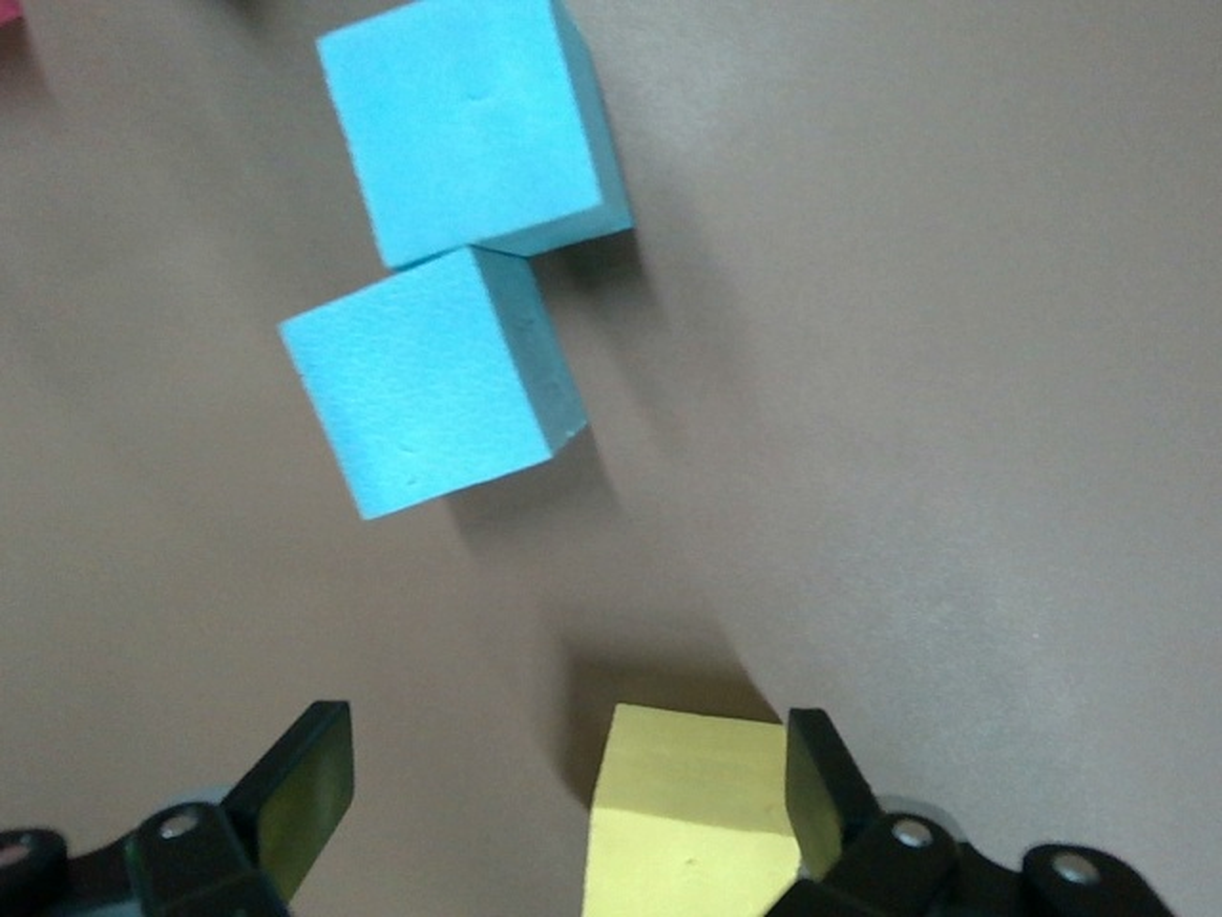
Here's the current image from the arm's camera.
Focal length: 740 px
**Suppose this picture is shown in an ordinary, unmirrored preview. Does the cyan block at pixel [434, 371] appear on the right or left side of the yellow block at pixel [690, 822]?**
Left.

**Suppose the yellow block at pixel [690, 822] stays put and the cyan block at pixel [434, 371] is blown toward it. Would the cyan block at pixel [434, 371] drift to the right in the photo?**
Yes.

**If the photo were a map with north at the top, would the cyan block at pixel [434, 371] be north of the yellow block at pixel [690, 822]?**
Yes.

